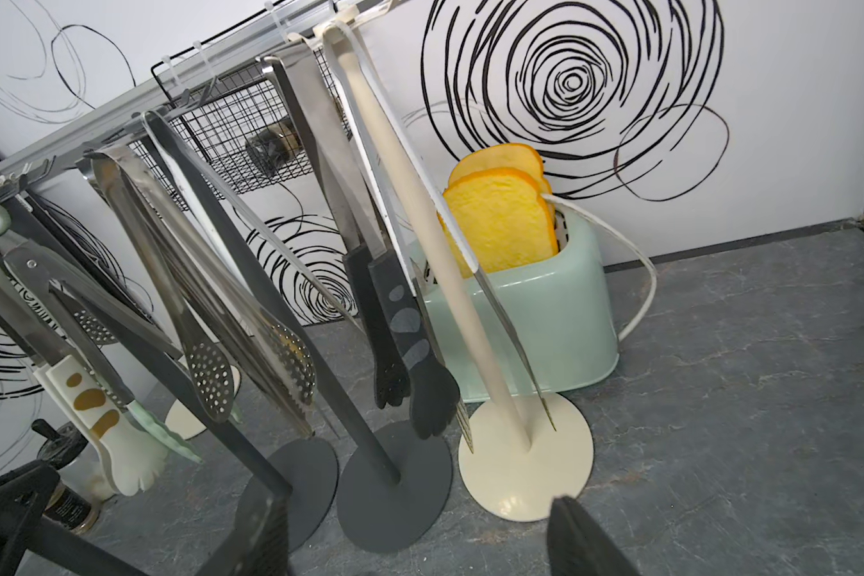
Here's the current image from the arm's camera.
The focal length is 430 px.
Right or left: which way to slide the gripper toward the yellow bread slice seen at [509, 155]? right
how much further forward from the fingertips to the yellow bread slice seen at [509, 155]
Use mm. Number only. 363
